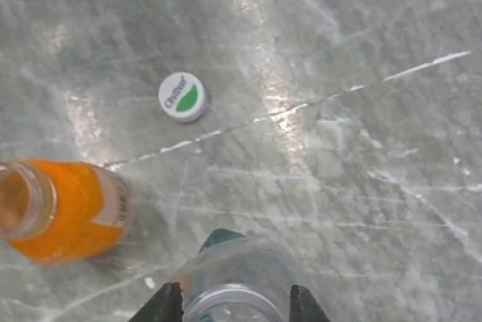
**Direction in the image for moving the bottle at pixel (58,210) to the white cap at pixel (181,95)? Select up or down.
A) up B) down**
A) up

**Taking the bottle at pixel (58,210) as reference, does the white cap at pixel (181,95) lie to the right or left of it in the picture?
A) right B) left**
A) right

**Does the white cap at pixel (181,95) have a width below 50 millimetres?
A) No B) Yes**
B) Yes

